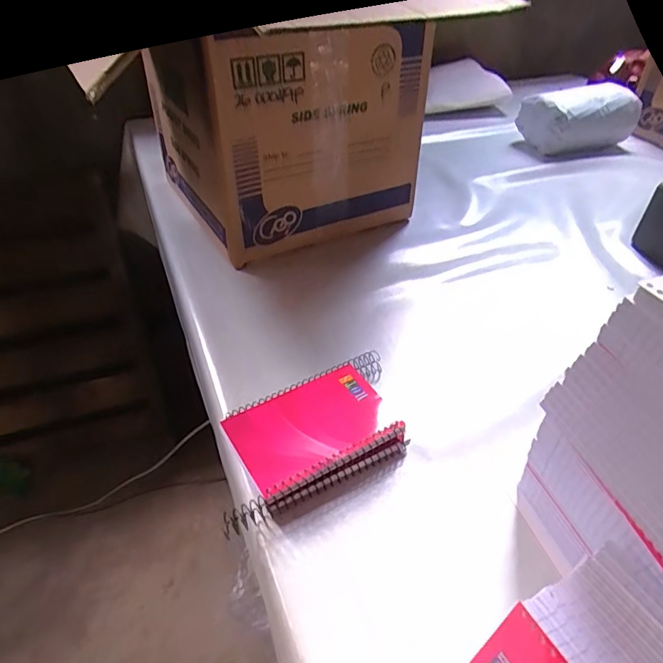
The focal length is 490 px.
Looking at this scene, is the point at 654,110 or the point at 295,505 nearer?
the point at 295,505

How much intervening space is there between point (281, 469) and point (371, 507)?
2.95 inches

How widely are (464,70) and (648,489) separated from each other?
105.4 centimetres

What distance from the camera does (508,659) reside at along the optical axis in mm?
266

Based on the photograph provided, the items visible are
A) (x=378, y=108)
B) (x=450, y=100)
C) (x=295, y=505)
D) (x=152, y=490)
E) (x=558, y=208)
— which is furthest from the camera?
(x=152, y=490)

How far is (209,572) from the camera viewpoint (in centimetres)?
106.3

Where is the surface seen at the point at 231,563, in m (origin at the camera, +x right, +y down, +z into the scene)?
(-0.219, 0.508, 1.069)

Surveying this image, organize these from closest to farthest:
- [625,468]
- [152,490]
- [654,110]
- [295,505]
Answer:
[625,468]
[295,505]
[654,110]
[152,490]

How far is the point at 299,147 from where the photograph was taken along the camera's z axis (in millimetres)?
555

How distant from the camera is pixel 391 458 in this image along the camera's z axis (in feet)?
1.316

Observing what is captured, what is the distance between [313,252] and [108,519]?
2.994 ft

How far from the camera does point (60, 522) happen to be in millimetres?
1137

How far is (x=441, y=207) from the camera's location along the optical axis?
2.468 feet

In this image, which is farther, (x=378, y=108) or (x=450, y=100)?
(x=450, y=100)

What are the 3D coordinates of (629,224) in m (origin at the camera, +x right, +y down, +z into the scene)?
(0.435, -0.156, 0.712)

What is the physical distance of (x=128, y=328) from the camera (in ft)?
4.096

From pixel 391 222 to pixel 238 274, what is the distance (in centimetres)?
23.3

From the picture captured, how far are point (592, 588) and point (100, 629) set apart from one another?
107.9 cm

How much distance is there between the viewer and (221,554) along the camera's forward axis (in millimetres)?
1080

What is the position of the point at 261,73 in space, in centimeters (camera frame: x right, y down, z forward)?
(-7.1, -26.3, 49.6)

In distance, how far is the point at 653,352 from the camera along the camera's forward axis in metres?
0.257

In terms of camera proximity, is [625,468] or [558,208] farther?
[558,208]

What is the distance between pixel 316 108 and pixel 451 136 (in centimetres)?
47.4
